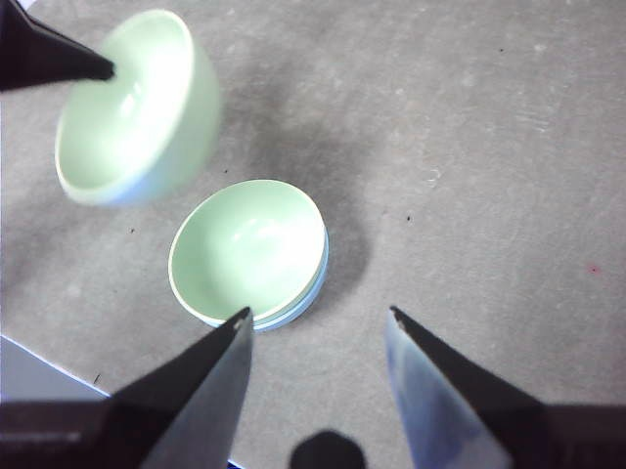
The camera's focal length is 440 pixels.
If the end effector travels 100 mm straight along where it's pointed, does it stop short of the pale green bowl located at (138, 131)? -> yes
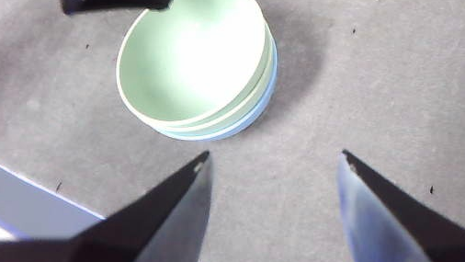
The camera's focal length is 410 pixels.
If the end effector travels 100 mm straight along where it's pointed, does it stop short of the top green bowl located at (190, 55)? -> yes
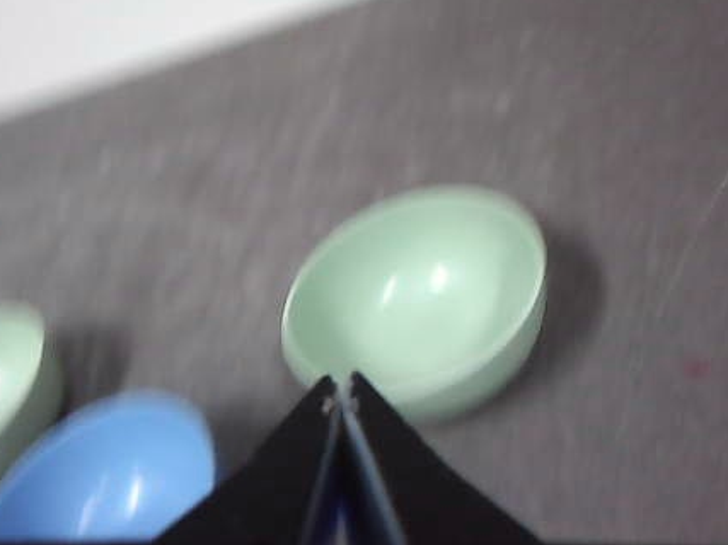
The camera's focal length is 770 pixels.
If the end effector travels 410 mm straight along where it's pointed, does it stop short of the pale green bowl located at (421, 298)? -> no
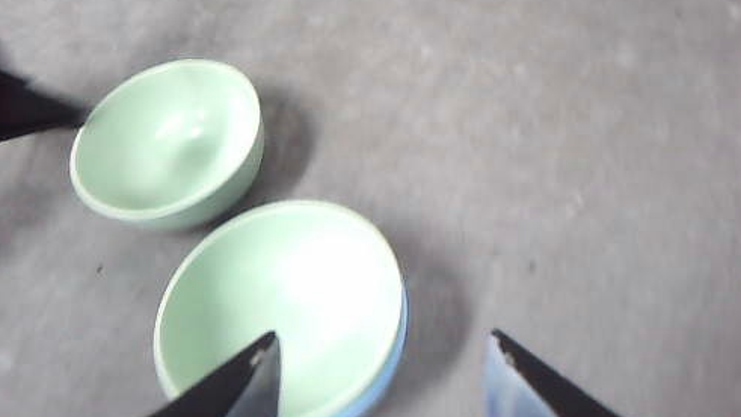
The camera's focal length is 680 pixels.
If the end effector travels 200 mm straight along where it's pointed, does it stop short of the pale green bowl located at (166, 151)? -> yes
